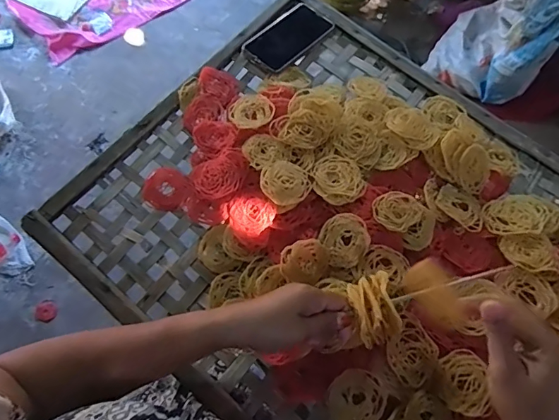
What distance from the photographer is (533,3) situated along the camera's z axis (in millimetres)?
1404

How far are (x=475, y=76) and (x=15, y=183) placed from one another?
6.180 feet

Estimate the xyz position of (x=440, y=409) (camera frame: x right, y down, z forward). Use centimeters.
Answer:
(17.8, 22.0, 50.0)

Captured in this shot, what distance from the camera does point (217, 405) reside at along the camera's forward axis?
493mm

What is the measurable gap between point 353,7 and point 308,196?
5.601 feet

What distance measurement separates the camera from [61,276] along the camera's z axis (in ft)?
5.09

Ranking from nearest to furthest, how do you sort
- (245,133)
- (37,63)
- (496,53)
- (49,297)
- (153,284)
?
(153,284), (245,133), (49,297), (496,53), (37,63)

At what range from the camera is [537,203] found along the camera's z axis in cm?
64.8

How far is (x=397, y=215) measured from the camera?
1.871 ft

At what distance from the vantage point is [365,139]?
62.8 centimetres

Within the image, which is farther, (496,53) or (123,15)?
(123,15)

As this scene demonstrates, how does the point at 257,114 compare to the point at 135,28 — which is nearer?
the point at 257,114

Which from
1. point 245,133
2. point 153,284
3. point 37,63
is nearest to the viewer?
point 153,284

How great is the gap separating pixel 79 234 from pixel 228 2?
177.3cm

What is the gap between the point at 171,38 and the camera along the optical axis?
6.578 feet

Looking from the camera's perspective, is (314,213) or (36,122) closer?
(314,213)

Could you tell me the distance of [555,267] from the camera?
0.56 metres

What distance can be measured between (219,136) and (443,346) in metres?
0.39

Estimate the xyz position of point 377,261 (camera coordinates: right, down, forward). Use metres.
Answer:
(0.118, 0.062, 0.544)

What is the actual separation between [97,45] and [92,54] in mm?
68

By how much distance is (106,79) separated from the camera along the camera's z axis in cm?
191.9

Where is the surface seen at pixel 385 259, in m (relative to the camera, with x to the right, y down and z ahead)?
(0.129, 0.060, 0.548)

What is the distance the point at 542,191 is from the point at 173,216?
53.5 cm
